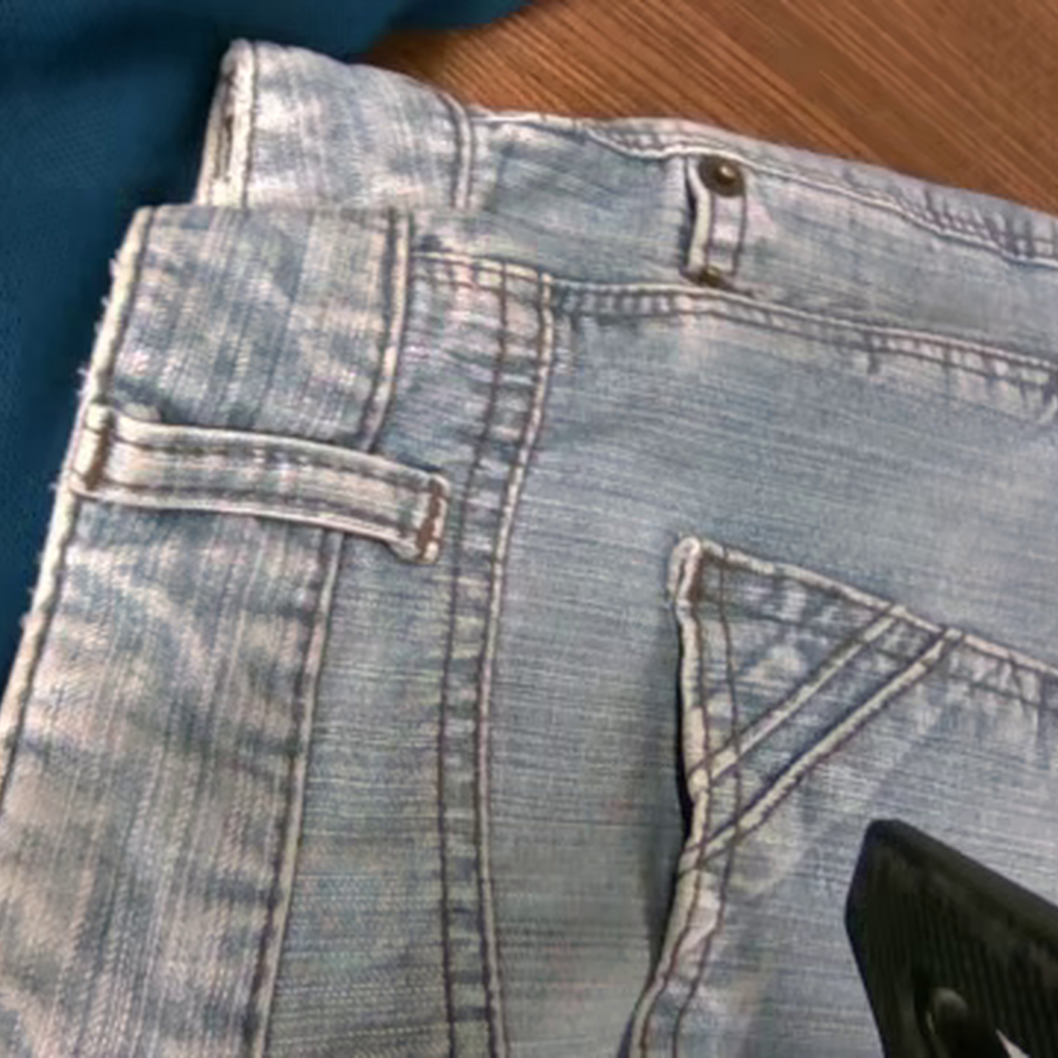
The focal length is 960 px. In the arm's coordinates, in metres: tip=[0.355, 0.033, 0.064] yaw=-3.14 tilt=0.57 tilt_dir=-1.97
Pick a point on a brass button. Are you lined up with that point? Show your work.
Brass button: pixel (721, 171)
Spot straight below the gripper: (294, 757)
Gap right in the picture ≈ 0.085 m
Gap up in the picture ≈ 0.114 m
Picture right, in the arm's axes = (cos(yaw), sin(yaw)) = (cos(-3.14), sin(-3.14)) = (-1.000, -0.002)
Picture up, in the arm's axes = (-sin(yaw), cos(yaw)) = (0.002, -1.000)
Move = gap right × picture right + gap up × picture up = 0.085 × (-1.000, -0.002) + 0.114 × (0.002, -1.000) = (-0.085, -0.114) m
Target = tip + move = (0.355, 0.033) + (-0.085, -0.114) = (0.270, -0.081) m
Distance to move = √((-0.085)² + (-0.114)²) = 0.142 m
Lined up (within 0.02 m)? 0.142 ≥ 0.02, so no
